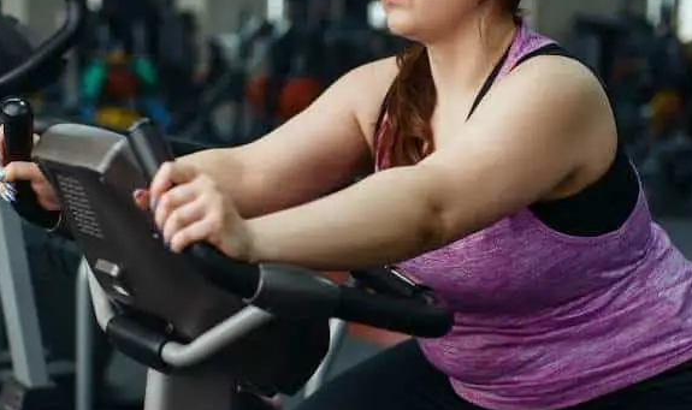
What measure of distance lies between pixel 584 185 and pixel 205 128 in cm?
809

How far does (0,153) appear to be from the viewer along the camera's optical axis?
1471mm

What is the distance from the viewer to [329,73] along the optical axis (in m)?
9.71

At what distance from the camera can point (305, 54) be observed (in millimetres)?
10248

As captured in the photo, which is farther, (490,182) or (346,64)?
(346,64)

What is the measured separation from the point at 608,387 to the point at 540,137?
1.20 feet

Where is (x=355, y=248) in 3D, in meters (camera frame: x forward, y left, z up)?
(1.16, -0.01, -0.04)

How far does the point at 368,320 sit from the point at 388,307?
0.8 inches

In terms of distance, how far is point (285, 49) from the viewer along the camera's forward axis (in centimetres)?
1017

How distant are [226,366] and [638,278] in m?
0.53

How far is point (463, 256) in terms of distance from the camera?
56.3 inches

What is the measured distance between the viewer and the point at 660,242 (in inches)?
61.2

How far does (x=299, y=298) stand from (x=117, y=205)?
20cm

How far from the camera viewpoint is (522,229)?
1386mm

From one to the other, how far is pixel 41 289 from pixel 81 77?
9388mm

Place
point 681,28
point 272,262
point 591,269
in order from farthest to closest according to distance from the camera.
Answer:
point 681,28 → point 591,269 → point 272,262

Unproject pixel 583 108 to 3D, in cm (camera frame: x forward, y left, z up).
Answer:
(133, -25, 10)

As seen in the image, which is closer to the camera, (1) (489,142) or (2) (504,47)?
(1) (489,142)

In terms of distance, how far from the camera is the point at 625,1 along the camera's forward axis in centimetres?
1489

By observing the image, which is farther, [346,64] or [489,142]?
[346,64]

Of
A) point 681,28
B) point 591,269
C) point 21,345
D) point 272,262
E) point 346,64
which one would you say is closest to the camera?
point 272,262

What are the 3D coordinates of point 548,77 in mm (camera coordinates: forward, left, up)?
(1319, -212, 133)

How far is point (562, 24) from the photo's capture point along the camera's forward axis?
9540 millimetres
